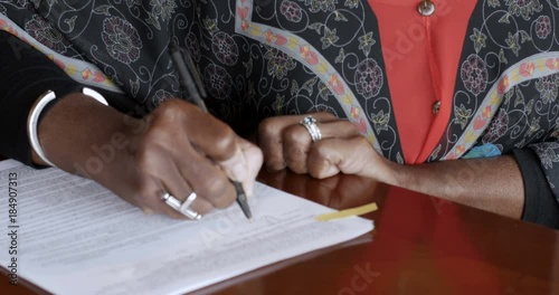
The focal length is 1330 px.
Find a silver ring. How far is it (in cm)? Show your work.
Pixel: (182, 206)
Edges: (161, 196), (201, 216)
Span in the image = sqrt((201 - 161)^2 + (216 - 196)^2) = 45 px
Actual span ≈ 2.9 cm
Distance = focal length * actual span / span in the image = 1330 * 2.9 / 45 = 85.7 cm
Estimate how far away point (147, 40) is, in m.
1.129
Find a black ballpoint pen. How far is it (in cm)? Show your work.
Pixel: (197, 100)
Edges: (172, 46), (250, 218)
Span in the image = sqrt((250 - 172)^2 + (218 - 46)^2) = 189 px
Actual span ≈ 12.4 cm
Distance = focal length * actual span / span in the image = 1330 * 12.4 / 189 = 87.3 cm
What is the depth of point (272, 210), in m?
0.892
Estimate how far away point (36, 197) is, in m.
0.915
